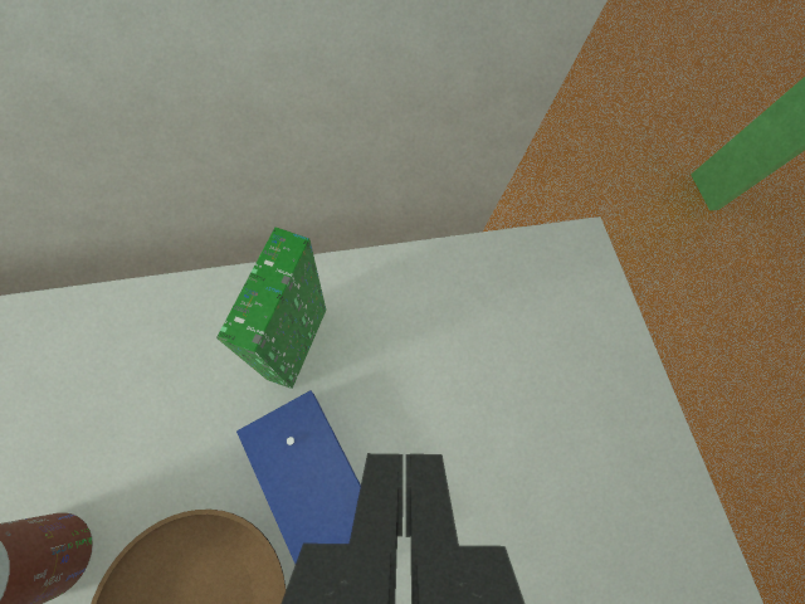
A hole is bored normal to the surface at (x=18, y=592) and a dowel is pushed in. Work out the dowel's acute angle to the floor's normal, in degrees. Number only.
90
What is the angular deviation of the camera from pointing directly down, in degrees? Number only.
22
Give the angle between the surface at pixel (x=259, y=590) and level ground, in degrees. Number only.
28
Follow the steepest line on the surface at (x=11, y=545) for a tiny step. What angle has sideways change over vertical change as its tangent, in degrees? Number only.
0
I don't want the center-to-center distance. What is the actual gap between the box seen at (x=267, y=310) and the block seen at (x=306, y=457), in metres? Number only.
0.019
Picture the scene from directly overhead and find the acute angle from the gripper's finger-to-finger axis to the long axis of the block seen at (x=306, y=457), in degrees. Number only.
59
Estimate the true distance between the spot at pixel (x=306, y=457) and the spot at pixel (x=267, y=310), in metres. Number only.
0.177
